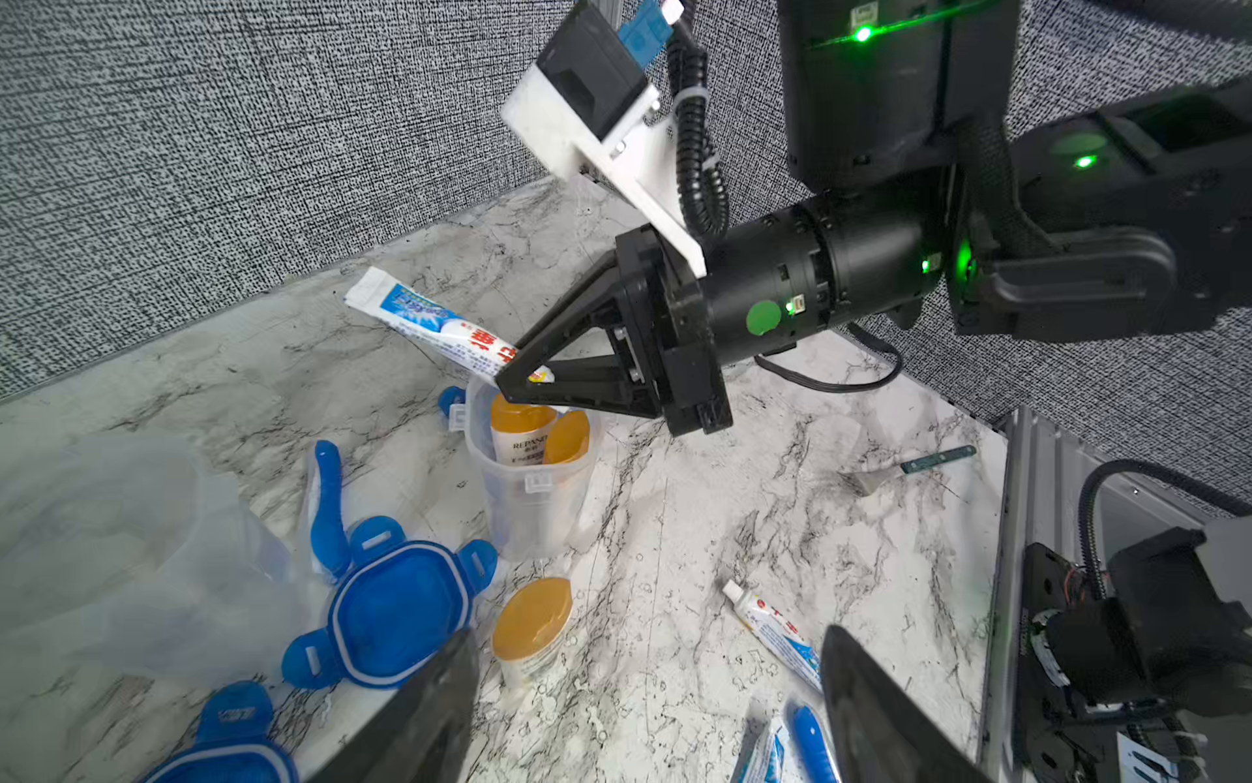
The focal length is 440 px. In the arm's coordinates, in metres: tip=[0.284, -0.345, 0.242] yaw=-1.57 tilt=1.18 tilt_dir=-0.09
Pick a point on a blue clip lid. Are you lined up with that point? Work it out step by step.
Blue clip lid: pixel (397, 610)
Where the gripper would land, going straight down: (559, 741)
Gap right in the image ≈ -0.114 m
Gap up in the image ≈ 0.064 m
Image right, in the arm's axes = (cos(yaw), sin(yaw)) = (cos(-1.57), sin(-1.57)) = (0.001, -1.000)
Image up, in the arm's axes = (-sin(yaw), cos(yaw)) = (1.000, 0.001)
Move = gap right × image right + gap up × image up = -0.114 × (0.001, -1.000) + 0.064 × (1.000, 0.001) = (0.064, 0.114) m
New position = tip + move = (0.284, -0.345) + (0.064, 0.114) = (0.348, -0.231) m
Distance to move = √(0.064² + 0.114²) = 0.131 m
Lined up (within 0.02 m)? 0.131 ≥ 0.02, so no
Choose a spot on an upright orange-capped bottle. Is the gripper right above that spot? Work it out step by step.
Upright orange-capped bottle: pixel (532, 623)
Where the gripper would land, going straight down: (559, 741)
Gap right in the image ≈ -0.025 m
Gap up in the image ≈ 0.033 m
Image right, in the arm's axes = (cos(yaw), sin(yaw)) = (cos(-1.57), sin(-1.57)) = (0.001, -1.000)
Image up, in the arm's axes = (-sin(yaw), cos(yaw)) = (1.000, 0.001)
Move = gap right × image right + gap up × image up = -0.025 × (0.001, -1.000) + 0.033 × (1.000, 0.001) = (0.033, 0.025) m
New position = tip + move = (0.284, -0.345) + (0.033, 0.025) = (0.317, -0.320) m
Distance to move = √(0.033² + 0.025²) = 0.041 m
Lined up (within 0.02 m)? 0.041 ≥ 0.02, so no
